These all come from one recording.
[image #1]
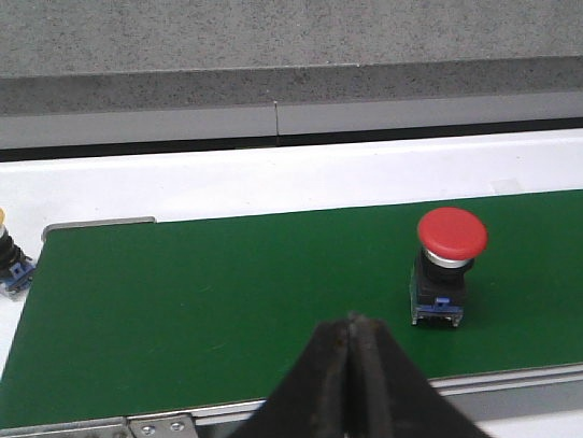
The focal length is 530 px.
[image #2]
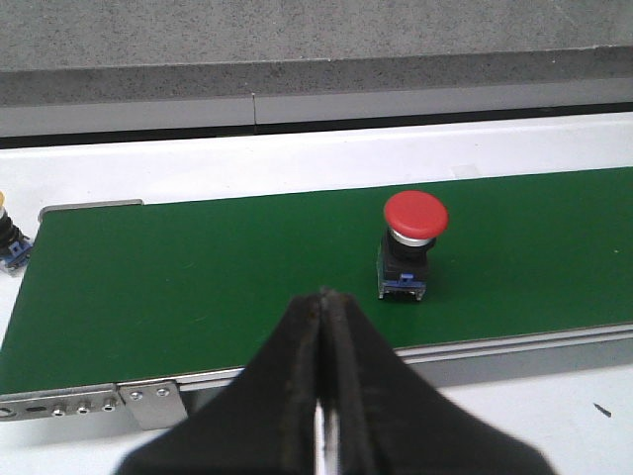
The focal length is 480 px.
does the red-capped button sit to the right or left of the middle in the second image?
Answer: right
